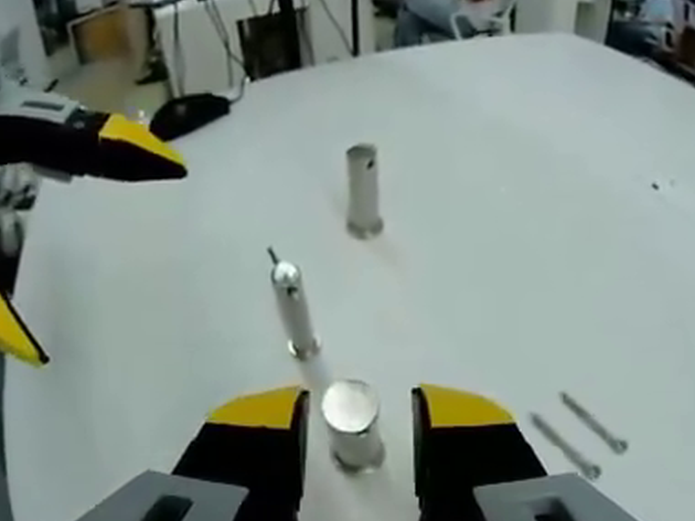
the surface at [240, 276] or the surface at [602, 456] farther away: The surface at [240, 276].
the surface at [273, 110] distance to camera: 44 centimeters.
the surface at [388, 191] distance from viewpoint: 31 centimeters.
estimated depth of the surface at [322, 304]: 24 centimeters.
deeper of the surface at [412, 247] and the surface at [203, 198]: The surface at [203, 198].
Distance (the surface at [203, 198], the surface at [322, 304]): 16 centimeters.
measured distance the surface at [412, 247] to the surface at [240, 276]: 12 centimeters.
